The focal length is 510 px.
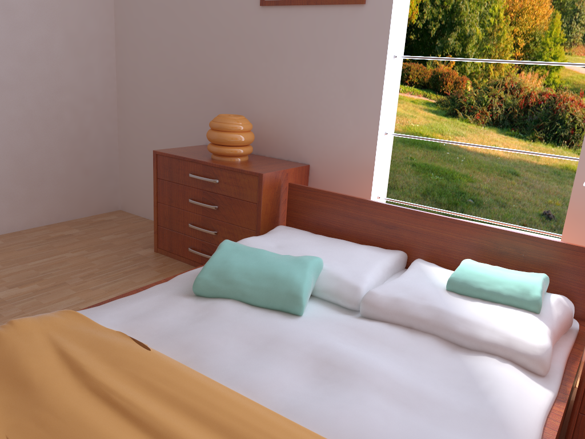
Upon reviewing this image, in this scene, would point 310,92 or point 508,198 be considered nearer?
point 310,92

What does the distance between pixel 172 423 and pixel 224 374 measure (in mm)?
259

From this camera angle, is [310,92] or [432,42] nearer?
[310,92]

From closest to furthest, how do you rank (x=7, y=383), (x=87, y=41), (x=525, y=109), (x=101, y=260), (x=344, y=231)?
1. (x=7, y=383)
2. (x=344, y=231)
3. (x=101, y=260)
4. (x=87, y=41)
5. (x=525, y=109)

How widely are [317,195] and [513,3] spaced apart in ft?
8.53

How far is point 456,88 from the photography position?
4.21 metres

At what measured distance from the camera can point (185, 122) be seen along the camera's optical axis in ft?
10.8

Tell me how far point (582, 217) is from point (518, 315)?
2.30 feet

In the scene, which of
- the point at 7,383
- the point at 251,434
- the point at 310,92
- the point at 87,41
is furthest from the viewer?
the point at 87,41

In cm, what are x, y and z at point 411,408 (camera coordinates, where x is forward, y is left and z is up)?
(131, -31, -49)

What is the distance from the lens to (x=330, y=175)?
2730 mm

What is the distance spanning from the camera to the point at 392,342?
1605 millimetres

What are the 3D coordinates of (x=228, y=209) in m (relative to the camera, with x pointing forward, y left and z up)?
(2.66, 0.34, 0.05)

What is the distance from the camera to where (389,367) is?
145cm

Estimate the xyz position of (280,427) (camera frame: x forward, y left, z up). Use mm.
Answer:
(1133, 27, -466)

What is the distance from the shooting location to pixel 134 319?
1625mm

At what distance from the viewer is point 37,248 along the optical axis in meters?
3.00

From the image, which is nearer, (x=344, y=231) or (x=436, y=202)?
(x=344, y=231)

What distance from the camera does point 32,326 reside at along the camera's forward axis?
1.49 metres

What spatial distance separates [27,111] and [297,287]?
2369 mm

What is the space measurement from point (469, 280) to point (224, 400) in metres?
0.99

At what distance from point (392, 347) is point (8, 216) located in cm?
270

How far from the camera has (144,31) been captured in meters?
3.35
